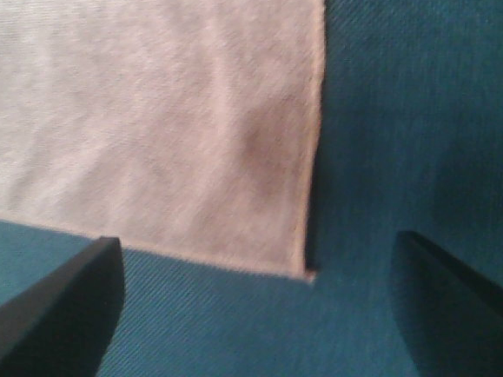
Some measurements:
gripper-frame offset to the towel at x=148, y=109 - 0.043 m to the left; 0.024 m up; 0.080 m forward.
